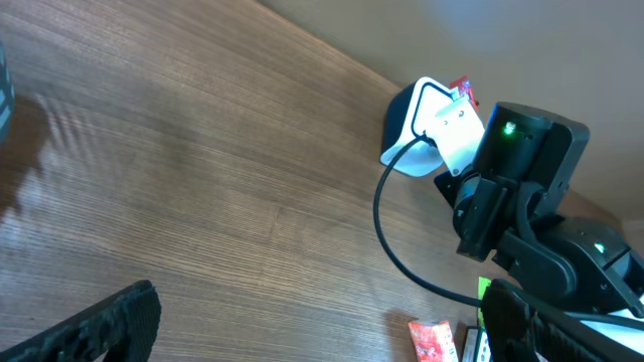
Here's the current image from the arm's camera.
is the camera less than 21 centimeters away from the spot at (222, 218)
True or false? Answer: False.
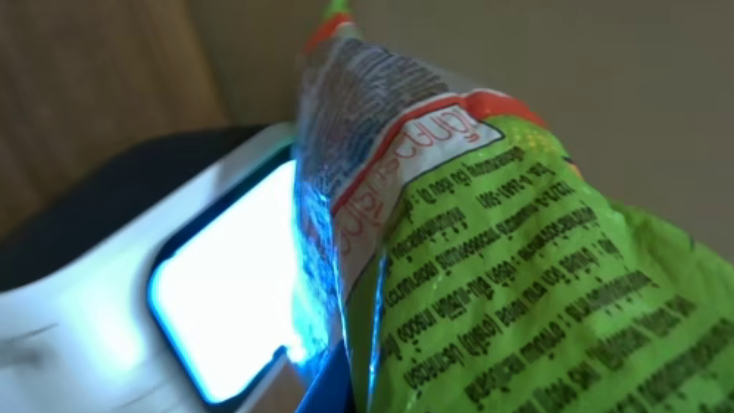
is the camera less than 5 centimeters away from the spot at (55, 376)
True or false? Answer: False.
